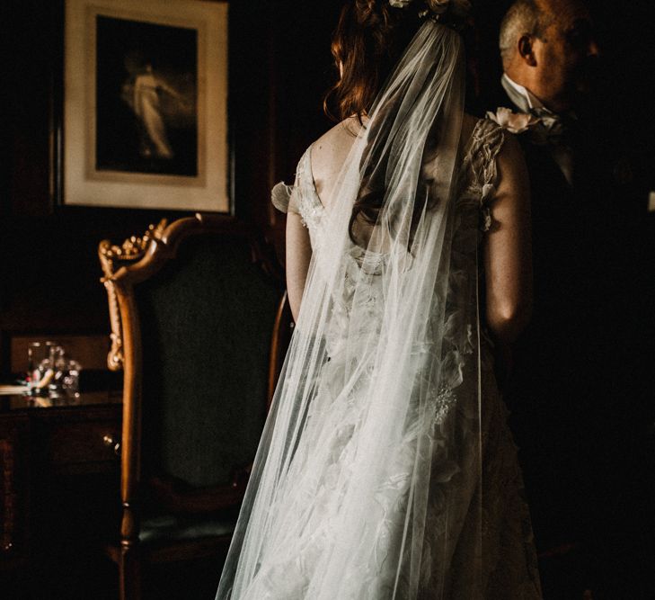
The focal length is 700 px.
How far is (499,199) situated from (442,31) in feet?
1.17

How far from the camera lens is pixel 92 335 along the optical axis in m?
2.73

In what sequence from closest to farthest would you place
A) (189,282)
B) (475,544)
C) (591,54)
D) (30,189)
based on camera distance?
(475,544), (189,282), (591,54), (30,189)

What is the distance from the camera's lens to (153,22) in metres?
2.81

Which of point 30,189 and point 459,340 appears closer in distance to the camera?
point 459,340

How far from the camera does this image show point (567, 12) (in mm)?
2031

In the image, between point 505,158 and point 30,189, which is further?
point 30,189

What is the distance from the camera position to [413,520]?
1.21m

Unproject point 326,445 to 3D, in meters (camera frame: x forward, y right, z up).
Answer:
(1.35, 0.00, -0.28)

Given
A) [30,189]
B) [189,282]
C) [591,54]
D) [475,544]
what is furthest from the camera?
[30,189]

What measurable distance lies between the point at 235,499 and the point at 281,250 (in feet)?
4.72

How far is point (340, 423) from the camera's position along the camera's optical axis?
135 centimetres

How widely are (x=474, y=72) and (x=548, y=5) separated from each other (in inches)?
29.8

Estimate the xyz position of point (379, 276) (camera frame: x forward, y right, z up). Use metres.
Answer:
(1.36, 0.10, 0.05)

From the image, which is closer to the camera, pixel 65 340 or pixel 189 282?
pixel 189 282

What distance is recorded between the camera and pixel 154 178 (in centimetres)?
282

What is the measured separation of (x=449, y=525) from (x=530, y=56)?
144 cm

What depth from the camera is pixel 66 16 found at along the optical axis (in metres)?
2.65

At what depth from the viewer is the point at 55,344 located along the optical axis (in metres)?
2.50

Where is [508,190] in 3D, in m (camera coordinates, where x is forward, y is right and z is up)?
(1.29, 0.33, 0.20)

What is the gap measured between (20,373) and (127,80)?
1195 millimetres

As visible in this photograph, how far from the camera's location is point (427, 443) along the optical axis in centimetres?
126

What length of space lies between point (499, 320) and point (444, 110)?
1.36 feet
